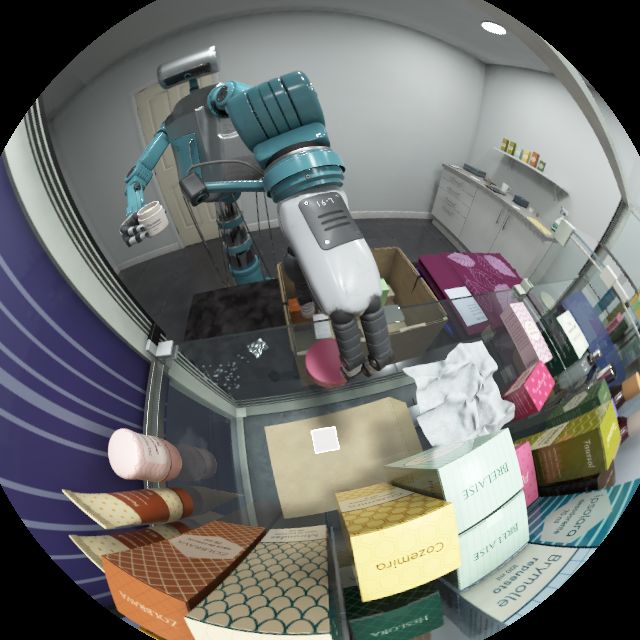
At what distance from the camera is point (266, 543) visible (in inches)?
4.25

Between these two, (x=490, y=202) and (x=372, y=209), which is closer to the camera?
(x=490, y=202)

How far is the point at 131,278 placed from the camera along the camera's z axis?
1960 mm

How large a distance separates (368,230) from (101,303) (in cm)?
246.3

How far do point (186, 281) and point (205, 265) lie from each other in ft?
0.86

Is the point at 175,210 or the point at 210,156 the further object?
the point at 175,210

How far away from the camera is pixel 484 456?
0.284ft

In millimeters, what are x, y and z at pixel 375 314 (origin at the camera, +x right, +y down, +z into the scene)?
(37, -4, 142)

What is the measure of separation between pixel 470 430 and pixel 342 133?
7.887 feet

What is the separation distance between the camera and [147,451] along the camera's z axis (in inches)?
5.06

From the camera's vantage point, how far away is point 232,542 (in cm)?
9.9

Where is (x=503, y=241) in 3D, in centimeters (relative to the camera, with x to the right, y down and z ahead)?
(166.7, -71.3, 137.7)

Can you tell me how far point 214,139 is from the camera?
43.7 cm

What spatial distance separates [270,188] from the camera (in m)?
0.14

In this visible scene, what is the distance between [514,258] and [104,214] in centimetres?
435.7

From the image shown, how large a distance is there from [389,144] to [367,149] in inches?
10.38

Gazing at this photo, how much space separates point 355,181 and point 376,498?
8.422ft

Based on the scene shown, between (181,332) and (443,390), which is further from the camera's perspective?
(181,332)

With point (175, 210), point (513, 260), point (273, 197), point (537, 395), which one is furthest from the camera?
point (175, 210)

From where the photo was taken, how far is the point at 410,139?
163.6 cm

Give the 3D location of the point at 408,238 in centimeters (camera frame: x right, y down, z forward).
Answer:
(100.1, -92.2, 219.3)

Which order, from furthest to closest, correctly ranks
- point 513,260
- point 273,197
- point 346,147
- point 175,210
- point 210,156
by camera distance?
point 175,210, point 346,147, point 513,260, point 210,156, point 273,197

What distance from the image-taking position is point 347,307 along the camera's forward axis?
0.430 feet
